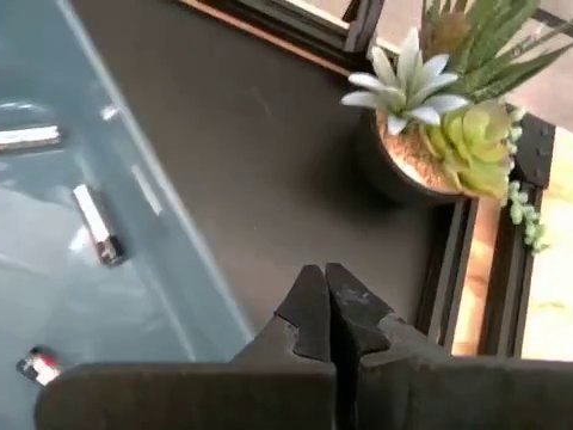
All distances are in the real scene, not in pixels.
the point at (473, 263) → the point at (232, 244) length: 18 cm
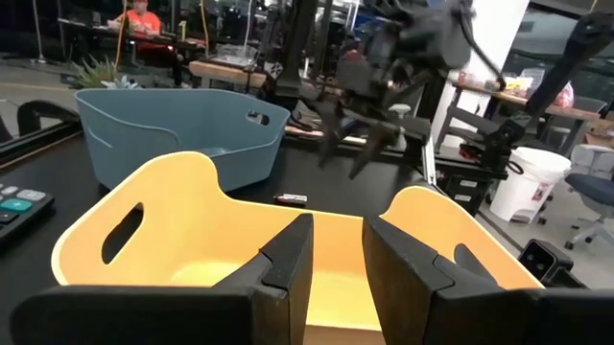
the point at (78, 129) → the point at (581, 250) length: 304 cm
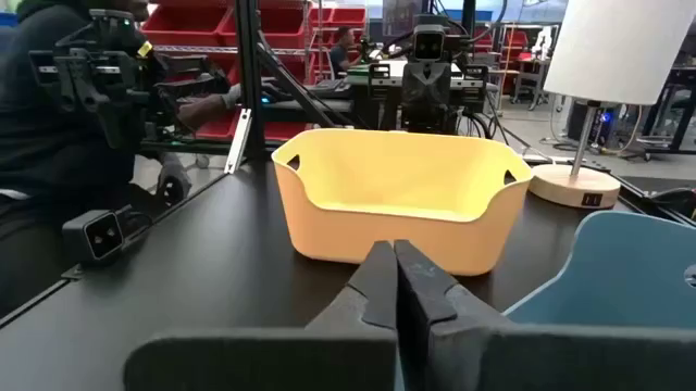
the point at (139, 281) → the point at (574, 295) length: 41 cm
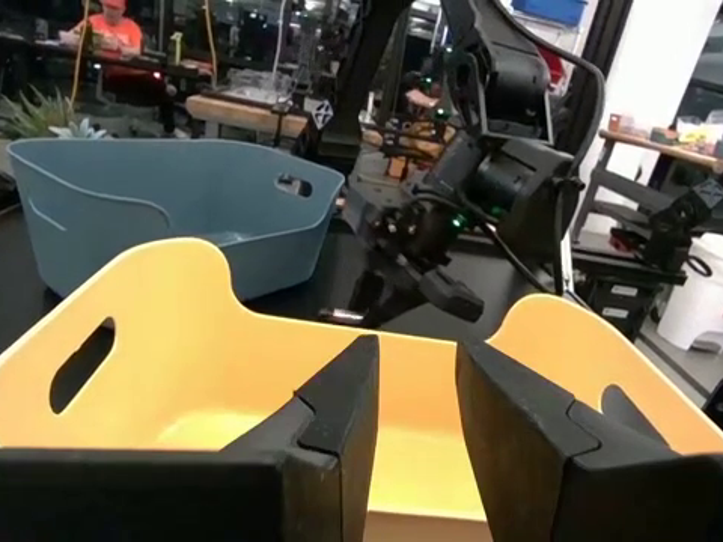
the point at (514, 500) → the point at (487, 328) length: 47 cm
